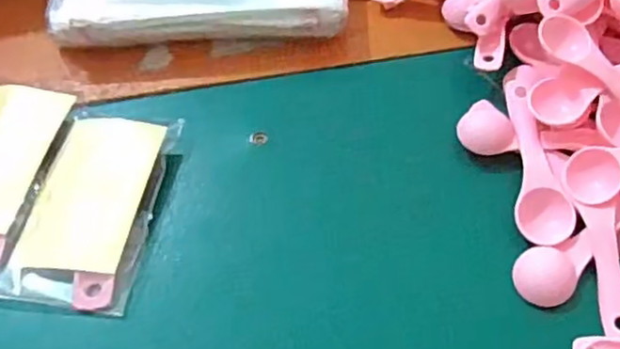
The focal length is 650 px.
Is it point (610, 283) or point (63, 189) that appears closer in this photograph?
point (610, 283)

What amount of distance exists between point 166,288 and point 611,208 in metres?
0.258

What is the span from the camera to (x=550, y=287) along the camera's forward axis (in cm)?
36.5

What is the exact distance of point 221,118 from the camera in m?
0.440

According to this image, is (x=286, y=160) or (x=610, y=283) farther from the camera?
(x=286, y=160)

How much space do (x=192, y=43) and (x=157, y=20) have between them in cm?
3.5

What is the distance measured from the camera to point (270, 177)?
0.429 meters

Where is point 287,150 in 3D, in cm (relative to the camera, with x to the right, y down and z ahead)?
(-1.2, -1.6, 43.8)

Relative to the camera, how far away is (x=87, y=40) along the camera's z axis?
17.95 inches

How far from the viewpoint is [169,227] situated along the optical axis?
0.405m

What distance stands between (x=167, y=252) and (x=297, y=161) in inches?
3.70

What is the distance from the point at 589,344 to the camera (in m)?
0.351

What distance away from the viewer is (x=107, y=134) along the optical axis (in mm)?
432

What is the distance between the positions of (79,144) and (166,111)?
5.2cm

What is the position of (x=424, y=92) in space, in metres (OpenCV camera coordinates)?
(0.082, -0.058, 0.459)

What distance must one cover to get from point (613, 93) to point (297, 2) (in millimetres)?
222

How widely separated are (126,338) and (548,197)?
24.7cm

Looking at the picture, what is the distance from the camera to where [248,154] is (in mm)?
432

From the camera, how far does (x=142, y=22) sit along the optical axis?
45.1 cm

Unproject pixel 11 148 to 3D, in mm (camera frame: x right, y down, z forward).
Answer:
(-168, -18, 427)
